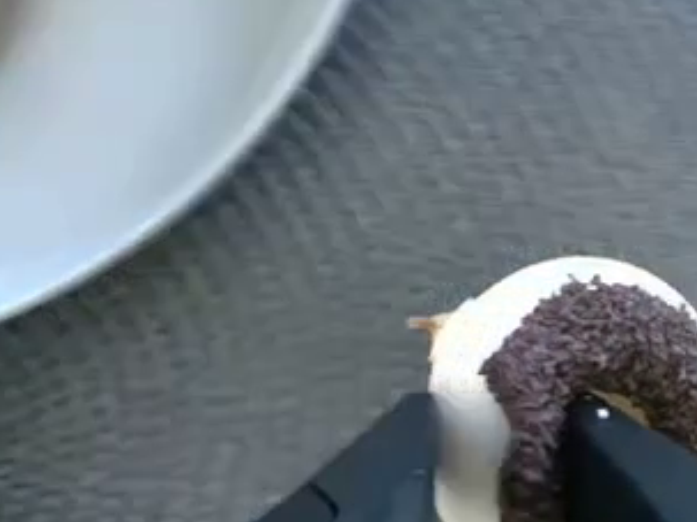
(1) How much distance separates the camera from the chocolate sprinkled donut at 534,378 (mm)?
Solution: 95 mm
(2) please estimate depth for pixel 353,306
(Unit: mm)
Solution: 134 mm
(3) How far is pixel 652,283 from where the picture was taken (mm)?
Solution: 104 mm
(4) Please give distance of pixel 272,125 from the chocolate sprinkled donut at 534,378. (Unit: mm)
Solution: 73 mm
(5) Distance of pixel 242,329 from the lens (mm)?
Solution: 135 mm
